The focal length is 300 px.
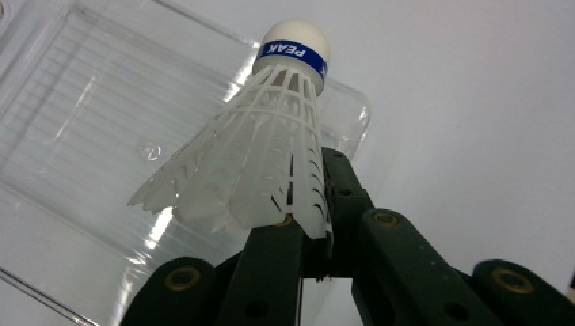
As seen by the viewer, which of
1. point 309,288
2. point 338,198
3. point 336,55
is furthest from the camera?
point 336,55

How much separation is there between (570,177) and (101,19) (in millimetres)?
380

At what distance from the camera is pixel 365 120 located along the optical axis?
222mm

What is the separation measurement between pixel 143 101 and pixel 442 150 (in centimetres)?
23.1

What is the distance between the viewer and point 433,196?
214 millimetres

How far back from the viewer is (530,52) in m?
0.227

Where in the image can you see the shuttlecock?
(262, 154)

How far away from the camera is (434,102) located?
8.79 inches

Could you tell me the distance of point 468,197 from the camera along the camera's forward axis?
0.214 m

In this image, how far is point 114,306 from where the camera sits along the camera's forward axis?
209 mm

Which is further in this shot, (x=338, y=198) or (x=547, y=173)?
(x=547, y=173)

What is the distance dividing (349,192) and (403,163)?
0.148 metres

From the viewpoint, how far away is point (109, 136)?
0.733ft

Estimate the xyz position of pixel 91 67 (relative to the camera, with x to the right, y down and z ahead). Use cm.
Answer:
(-15.5, -7.6, 23.0)

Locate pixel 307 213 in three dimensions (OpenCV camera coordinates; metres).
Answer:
(0.005, 0.014, 0.080)

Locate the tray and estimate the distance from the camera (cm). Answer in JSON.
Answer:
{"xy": [82, 122], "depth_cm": 22.5}

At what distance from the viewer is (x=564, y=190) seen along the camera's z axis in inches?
8.41

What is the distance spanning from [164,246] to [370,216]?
0.183 m
